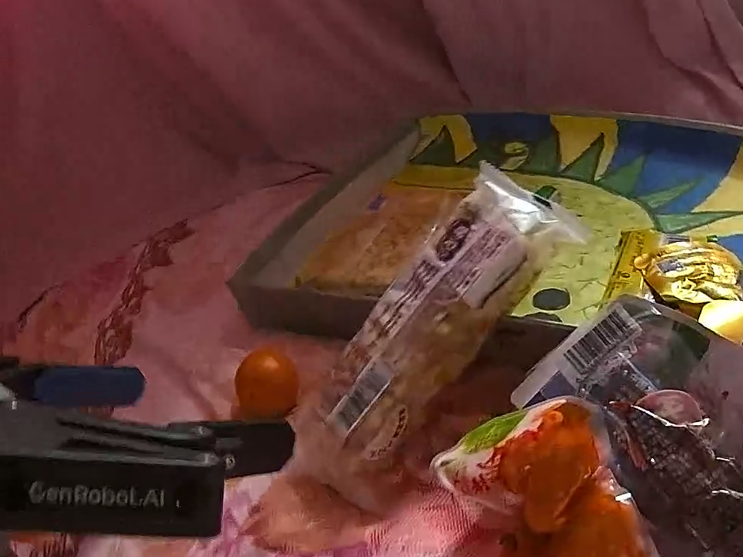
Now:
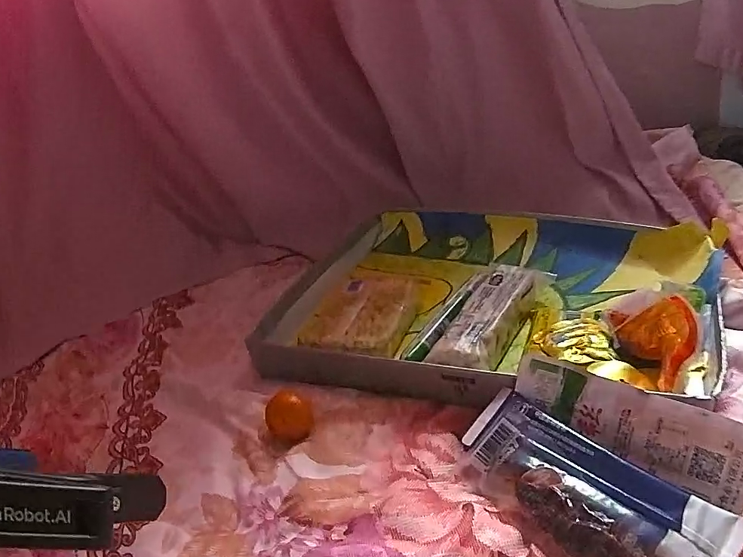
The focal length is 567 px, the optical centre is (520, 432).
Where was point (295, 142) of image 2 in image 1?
[316, 42]
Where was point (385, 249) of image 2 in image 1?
[424, 159]
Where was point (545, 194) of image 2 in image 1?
[625, 95]
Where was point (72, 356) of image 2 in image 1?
[51, 307]
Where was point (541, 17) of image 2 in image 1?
out of view
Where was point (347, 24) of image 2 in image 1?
out of view
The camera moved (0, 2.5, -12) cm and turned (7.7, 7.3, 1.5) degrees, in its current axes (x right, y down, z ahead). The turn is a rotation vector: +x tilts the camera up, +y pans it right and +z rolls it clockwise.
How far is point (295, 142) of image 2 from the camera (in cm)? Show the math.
Match in image 1: (316, 42)
Lens distortion: too large to triangulate
Depth ~ 56.8 cm
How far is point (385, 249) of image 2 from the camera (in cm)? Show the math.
Match in image 1: (424, 159)
Lens distortion: too large to triangulate
Depth ~ 55.7 cm
